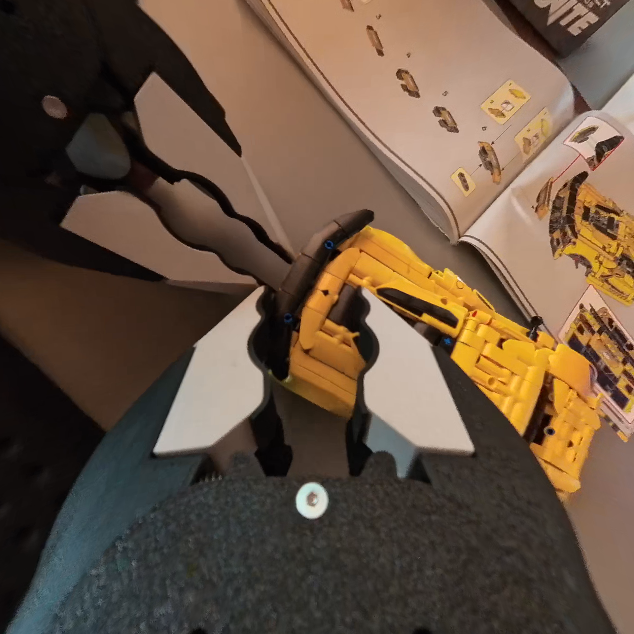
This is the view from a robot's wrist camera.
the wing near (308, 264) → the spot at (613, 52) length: 44.1 cm
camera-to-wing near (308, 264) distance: 14.7 cm
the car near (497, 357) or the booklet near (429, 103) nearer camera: The car
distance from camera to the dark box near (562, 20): 24.9 cm
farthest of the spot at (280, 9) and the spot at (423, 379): The spot at (280, 9)
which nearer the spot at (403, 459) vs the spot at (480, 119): The spot at (403, 459)
